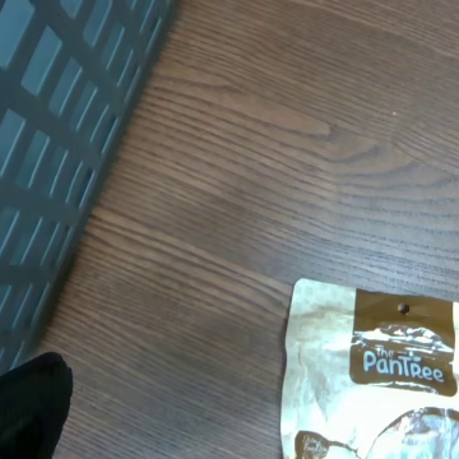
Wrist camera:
gripper to the tan Pantree pouch seen at x=399, y=371: go left or go right?
Answer: To bring the tool in line with the tan Pantree pouch seen at x=399, y=371, nudge it right.
How far does the arm still need to advance before the fingertips are even with the tan Pantree pouch seen at x=399, y=371?
Answer: The along-axis distance from the fingertips to the tan Pantree pouch seen at x=399, y=371 works out to 5.3 in.
